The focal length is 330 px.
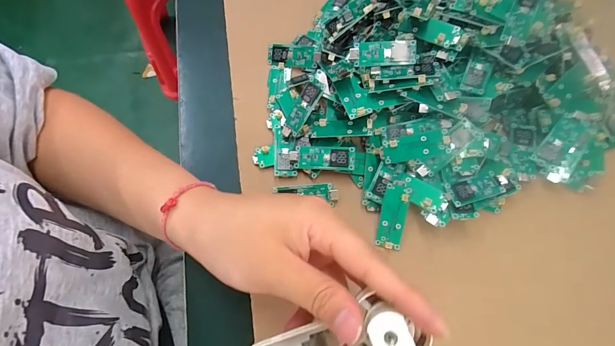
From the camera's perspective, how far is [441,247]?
0.820 feet

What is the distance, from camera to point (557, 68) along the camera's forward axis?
268mm

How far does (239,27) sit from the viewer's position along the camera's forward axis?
0.395 meters

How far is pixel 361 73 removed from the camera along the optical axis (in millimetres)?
270

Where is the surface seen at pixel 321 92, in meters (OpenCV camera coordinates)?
(0.011, -0.064, 0.262)

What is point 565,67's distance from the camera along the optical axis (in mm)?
269

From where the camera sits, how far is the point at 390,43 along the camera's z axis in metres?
0.261

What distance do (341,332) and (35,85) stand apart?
0.881ft

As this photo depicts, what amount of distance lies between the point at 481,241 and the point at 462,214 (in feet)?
0.103

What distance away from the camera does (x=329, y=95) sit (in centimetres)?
27.0

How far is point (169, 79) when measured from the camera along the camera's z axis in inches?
41.91

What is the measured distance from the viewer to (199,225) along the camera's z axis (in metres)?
0.179

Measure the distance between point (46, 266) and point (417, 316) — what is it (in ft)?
0.601

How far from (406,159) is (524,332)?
0.481 ft

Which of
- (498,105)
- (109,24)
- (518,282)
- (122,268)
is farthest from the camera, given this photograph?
(109,24)

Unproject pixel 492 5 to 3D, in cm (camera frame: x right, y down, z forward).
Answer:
(14.4, -13.1, 25.9)

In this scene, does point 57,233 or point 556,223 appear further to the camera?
point 556,223

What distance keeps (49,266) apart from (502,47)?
1.081 feet

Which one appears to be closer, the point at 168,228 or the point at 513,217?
the point at 168,228

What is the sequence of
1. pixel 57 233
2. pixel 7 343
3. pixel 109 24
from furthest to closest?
pixel 109 24, pixel 57 233, pixel 7 343

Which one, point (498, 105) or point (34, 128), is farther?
point (498, 105)

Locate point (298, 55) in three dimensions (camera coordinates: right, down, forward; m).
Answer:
(-0.009, -0.107, 0.304)

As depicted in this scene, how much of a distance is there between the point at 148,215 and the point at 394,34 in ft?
0.759
